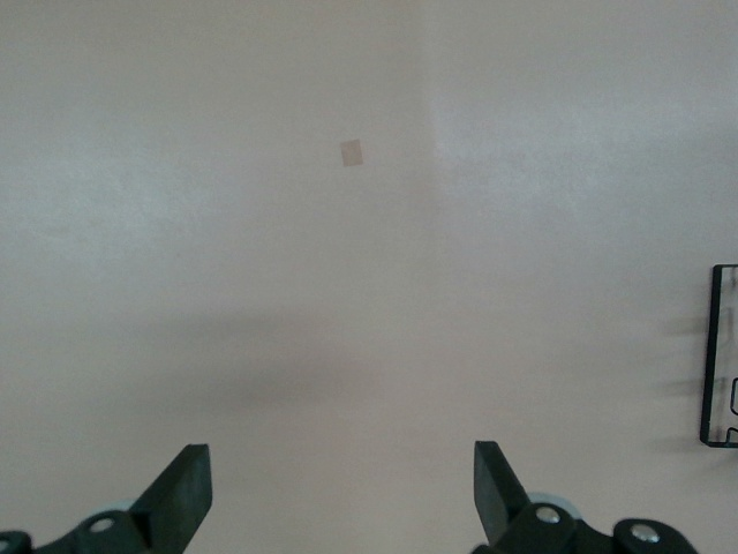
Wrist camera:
Question: Could you work out the distance between the spot at pixel (529, 446) and the holder seen at (720, 358)? Round it.
Answer: The distance is about 26 centimeters.

Question: What's the distance to the spot at pixel (652, 236) from the camera position? Round it.
Answer: It's about 53 centimeters away.

Question: Are the camera and the holder seen at (720, 358) less than 100 centimeters apart?
Answer: yep

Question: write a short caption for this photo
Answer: a robot gripper's two dark fingers over a mostly bare, pale surface.

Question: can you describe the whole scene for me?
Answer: it's a mostly empty, pale greyish-beige surface with soft shadows and a small, slightly darker square patch above the middle. two dark gripper fingers poke in from the bottom edge. on the right, a black wire frame with some curled pieces inside is cut off by the edge of the photo.

Question: Is the spot at pixel (388, 30) less than 95 centimeters out from the lens?
Answer: yep

